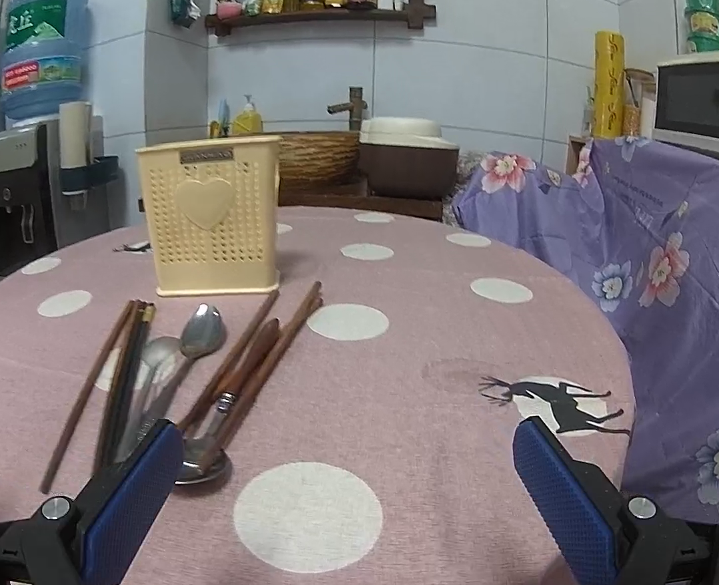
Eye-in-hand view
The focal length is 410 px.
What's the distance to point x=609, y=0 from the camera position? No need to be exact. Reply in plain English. Point x=609, y=0 sits 100 centimetres from the camera.
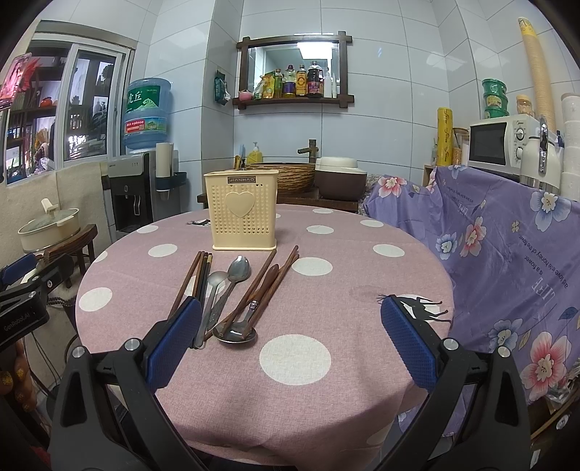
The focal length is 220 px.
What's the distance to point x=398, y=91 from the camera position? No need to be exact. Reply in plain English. Point x=398, y=91 sits 110 centimetres from the camera.
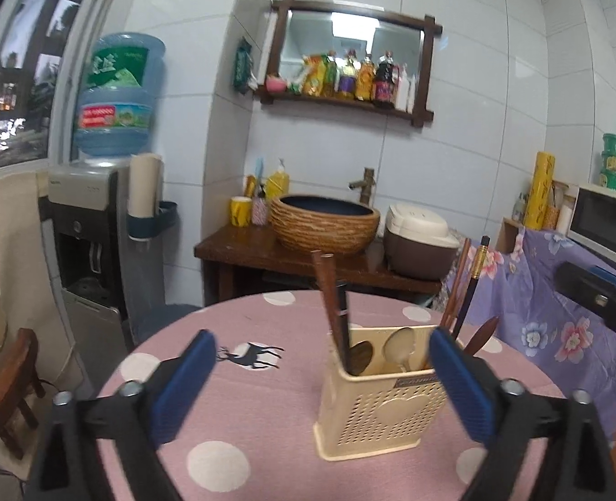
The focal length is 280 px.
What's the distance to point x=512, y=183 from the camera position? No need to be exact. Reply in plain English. Point x=512, y=183 sits 110 centimetres from the camera.
